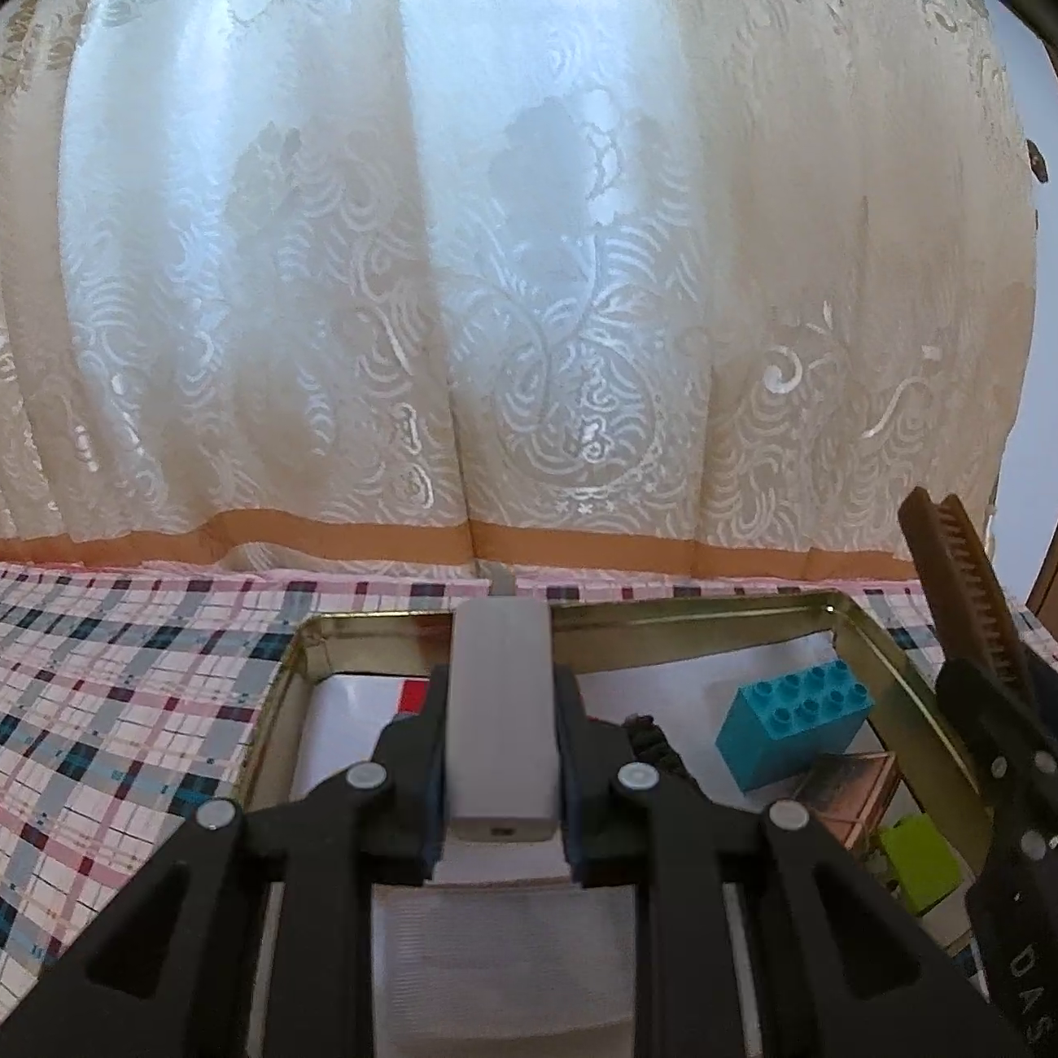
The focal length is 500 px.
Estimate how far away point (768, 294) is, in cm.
22.9
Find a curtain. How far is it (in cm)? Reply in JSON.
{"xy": [518, 286], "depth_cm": 24.1}
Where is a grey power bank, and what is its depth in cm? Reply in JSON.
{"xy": [503, 717], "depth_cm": 9.0}
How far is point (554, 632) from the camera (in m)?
0.233
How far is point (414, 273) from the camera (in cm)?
22.7
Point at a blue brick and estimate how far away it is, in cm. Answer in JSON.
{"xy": [790, 733], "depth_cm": 16.4}
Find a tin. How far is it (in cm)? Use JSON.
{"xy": [680, 615], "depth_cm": 23.7}
